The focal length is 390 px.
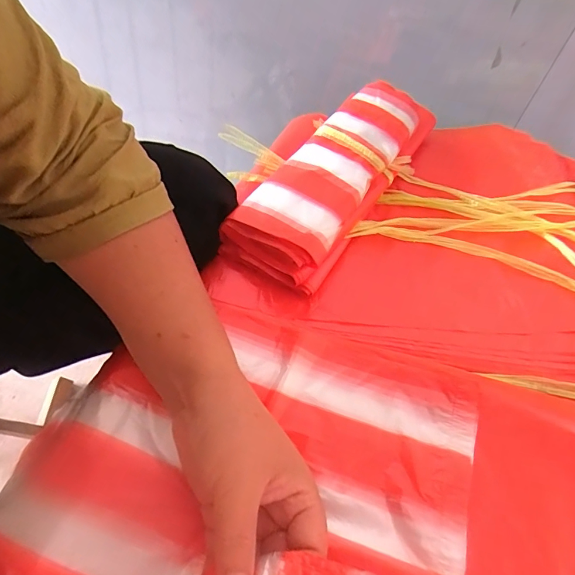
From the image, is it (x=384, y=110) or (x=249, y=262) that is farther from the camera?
(x=384, y=110)

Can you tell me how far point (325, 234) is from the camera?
37.1cm

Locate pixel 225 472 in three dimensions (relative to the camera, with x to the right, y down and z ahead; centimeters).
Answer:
(-3.5, 10.5, 22.0)

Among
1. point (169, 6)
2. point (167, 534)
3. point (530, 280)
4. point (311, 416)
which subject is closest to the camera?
point (167, 534)

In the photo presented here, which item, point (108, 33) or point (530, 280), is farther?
point (108, 33)

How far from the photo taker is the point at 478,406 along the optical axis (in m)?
0.299

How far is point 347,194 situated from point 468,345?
0.192 meters

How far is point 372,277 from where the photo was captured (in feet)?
1.366

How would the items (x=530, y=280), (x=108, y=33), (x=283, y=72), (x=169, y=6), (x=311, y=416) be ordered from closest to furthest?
1. (x=311, y=416)
2. (x=530, y=280)
3. (x=283, y=72)
4. (x=169, y=6)
5. (x=108, y=33)

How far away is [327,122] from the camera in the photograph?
0.472 metres

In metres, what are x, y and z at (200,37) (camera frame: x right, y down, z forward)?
(-0.251, -0.721, 1.116)

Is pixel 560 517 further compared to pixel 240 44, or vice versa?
pixel 240 44

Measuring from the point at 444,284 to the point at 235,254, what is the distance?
0.736 feet

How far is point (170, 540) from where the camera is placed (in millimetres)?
259

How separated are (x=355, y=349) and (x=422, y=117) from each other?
0.368 m

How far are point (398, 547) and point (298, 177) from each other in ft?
1.094

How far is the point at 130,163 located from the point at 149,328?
13.0cm

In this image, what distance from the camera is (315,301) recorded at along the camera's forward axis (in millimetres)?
386

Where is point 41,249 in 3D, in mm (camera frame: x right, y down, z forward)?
(-195, -30, 307)

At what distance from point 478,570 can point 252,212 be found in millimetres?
332

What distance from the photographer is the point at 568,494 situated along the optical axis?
0.286 metres

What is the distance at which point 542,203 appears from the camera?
474 millimetres

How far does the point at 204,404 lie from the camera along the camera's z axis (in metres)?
0.249
